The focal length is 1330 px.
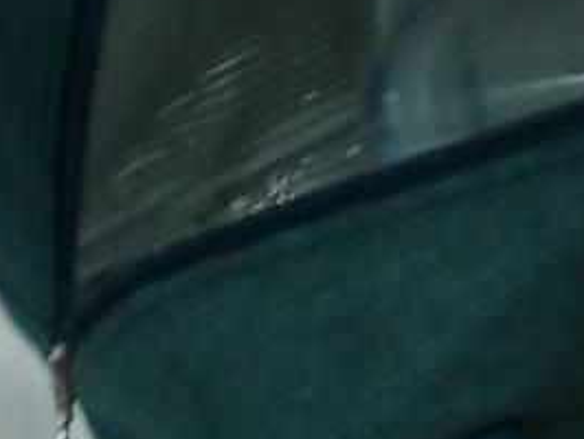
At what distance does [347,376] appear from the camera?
0.230 m

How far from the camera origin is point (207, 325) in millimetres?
227

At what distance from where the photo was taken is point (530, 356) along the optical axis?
22.7 cm

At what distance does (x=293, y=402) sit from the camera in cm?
23.4

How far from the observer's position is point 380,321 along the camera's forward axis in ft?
0.731

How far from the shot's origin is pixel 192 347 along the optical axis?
9.08 inches

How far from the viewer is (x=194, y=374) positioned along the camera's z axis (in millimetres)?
235

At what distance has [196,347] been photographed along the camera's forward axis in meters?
0.230
